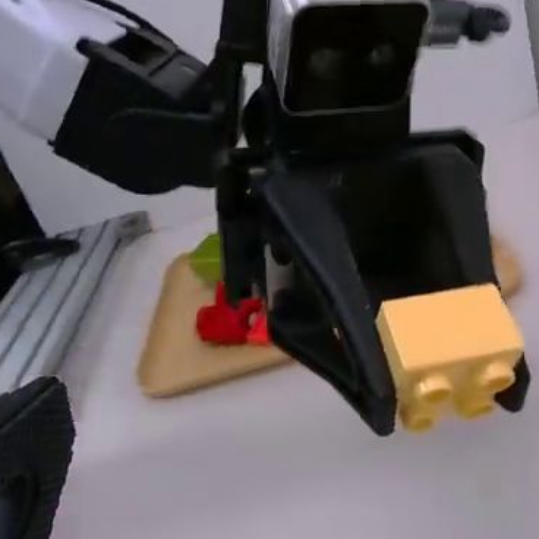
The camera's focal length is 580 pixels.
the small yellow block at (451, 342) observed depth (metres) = 0.139
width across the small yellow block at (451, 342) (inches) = 1.3
